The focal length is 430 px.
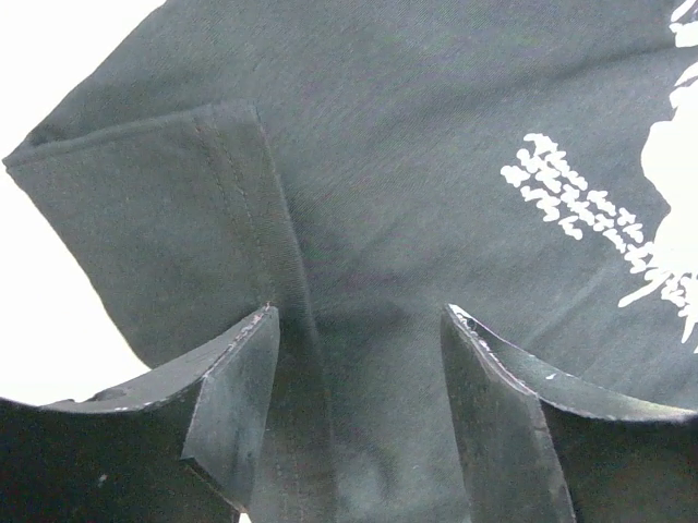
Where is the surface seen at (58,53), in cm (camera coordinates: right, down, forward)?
(-10.7, -7.5, 15.2)

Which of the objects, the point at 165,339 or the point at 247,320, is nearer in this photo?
the point at 247,320

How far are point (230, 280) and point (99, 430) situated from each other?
0.11 metres

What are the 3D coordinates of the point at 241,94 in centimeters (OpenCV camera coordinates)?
(-4.1, -6.1, 15.4)

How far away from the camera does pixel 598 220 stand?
0.598 ft

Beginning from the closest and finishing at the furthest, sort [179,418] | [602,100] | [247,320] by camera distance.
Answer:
[179,418]
[247,320]
[602,100]

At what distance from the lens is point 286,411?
0.16m

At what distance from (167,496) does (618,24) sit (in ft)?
0.79

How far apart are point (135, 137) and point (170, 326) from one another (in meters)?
0.07

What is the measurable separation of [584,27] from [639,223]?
0.09 meters

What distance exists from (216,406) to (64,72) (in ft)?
0.46

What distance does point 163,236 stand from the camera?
151 millimetres

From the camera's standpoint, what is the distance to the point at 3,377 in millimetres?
150

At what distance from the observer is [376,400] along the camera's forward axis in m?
0.17

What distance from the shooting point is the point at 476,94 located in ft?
0.58

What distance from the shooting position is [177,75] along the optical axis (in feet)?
0.50

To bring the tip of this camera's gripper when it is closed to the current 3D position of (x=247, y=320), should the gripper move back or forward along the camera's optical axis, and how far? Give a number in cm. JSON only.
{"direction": "back", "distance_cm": 2.1}

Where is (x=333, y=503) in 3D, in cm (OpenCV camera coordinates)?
(-0.8, 9.6, 16.7)

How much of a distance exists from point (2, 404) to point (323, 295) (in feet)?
0.41

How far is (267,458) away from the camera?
0.16 metres

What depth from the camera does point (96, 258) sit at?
15.2cm

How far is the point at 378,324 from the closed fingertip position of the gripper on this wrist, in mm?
21

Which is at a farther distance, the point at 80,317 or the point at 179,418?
the point at 80,317

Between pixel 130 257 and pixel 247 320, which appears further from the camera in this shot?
pixel 130 257

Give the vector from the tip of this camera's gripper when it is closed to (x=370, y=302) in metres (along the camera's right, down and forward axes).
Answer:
(0.005, -0.003, 0.018)

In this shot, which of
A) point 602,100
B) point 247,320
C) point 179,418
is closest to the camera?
point 179,418

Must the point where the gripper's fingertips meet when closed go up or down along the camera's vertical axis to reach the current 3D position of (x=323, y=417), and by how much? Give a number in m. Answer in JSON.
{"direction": "down", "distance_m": 0.041}
